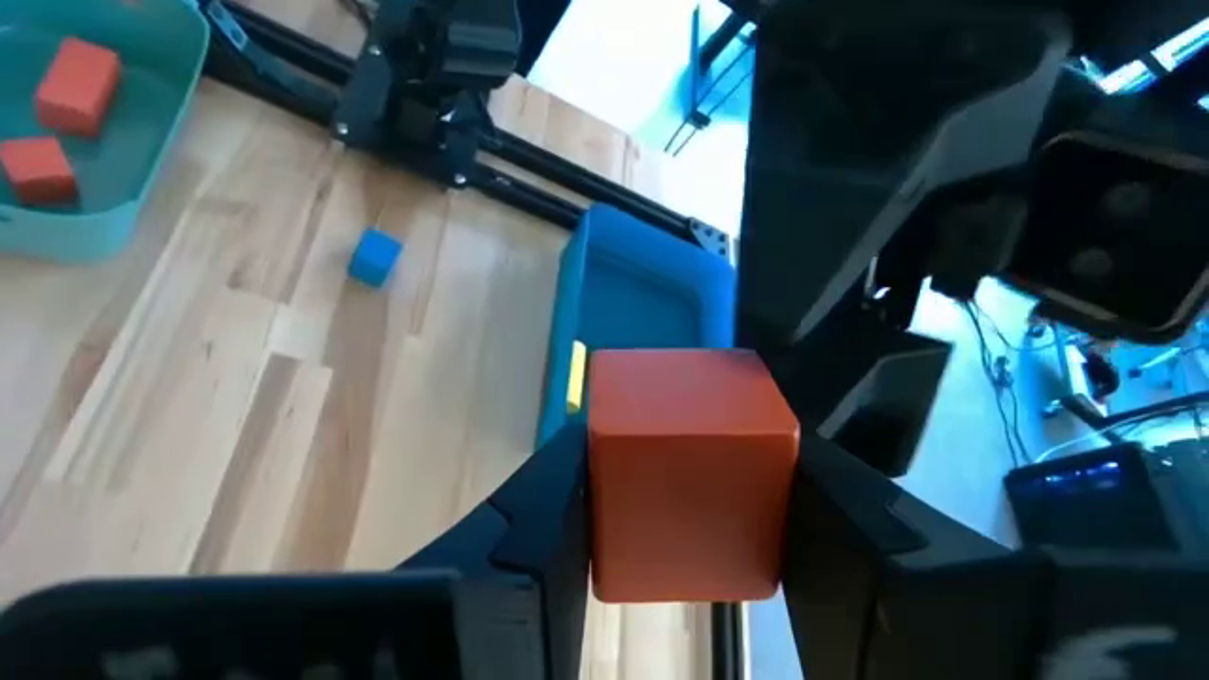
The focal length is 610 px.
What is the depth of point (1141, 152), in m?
0.142
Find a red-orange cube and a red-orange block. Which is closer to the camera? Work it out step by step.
Red-orange cube: at (78, 87), depth: about 41.5 cm
Red-orange block: at (690, 416), depth: about 8.5 cm
Compare the depths: 8.5 < 41.5
Closer to the camera: red-orange block
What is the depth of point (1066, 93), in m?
0.153
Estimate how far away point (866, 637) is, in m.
0.065
